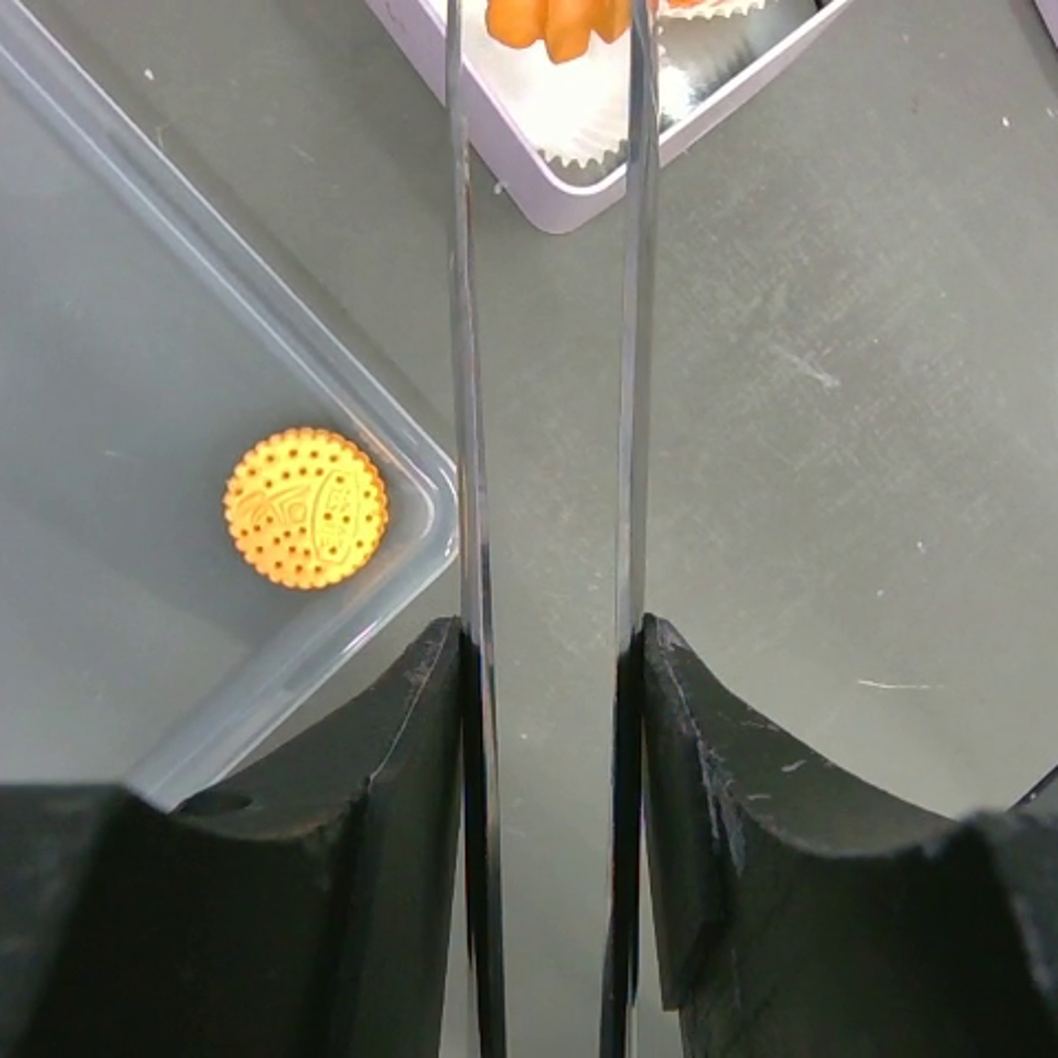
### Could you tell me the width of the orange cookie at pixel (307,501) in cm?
4.7

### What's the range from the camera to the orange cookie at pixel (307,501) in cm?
25.9

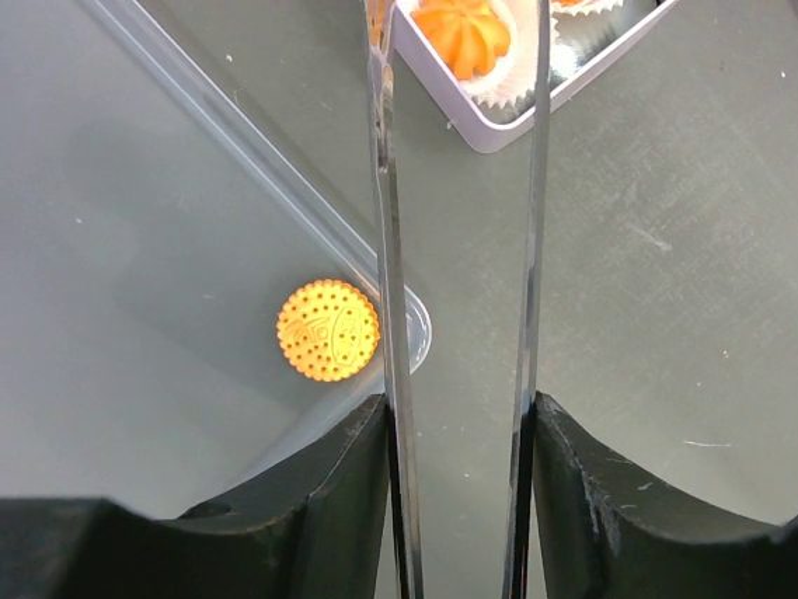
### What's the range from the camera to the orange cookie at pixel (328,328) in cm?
26.0

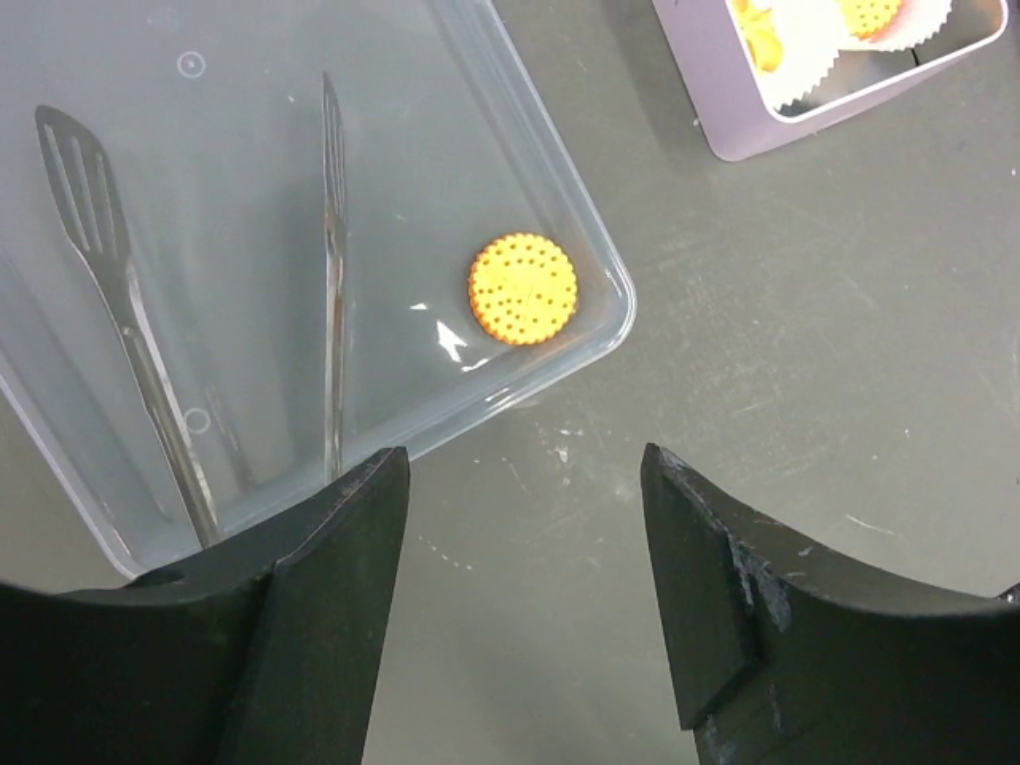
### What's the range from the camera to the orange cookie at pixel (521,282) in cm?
26.9

